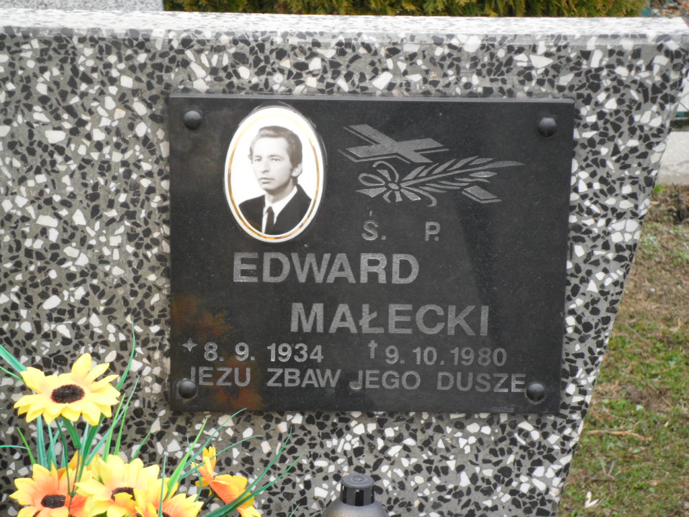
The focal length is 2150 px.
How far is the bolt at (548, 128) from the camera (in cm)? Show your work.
Edge pixels: (547, 116), (547, 137)
Real size ≈ 2.2 cm
Size in pixels = 137 − 116 = 21 px
Depth = focal length × real size / size in pixels = 2150 × 2.2 / 21 = 225.2 cm
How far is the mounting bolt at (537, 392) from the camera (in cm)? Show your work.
Edge pixels: (525, 392), (546, 392)
Real size ≈ 2.3 cm
Size in pixels = 546 − 525 = 21 px
Depth = focal length × real size / size in pixels = 2150 × 2.3 / 21 = 235.5 cm
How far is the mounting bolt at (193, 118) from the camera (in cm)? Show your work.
Edge pixels: (192, 109), (192, 130)
Real size ≈ 2.2 cm
Size in pixels = 130 − 109 = 21 px
Depth = focal length × real size / size in pixels = 2150 × 2.2 / 21 = 225.2 cm
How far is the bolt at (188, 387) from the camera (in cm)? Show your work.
Edge pixels: (176, 388), (197, 388)
Real size ≈ 2.3 cm
Size in pixels = 197 − 176 = 21 px
Depth = focal length × real size / size in pixels = 2150 × 2.3 / 21 = 235.5 cm
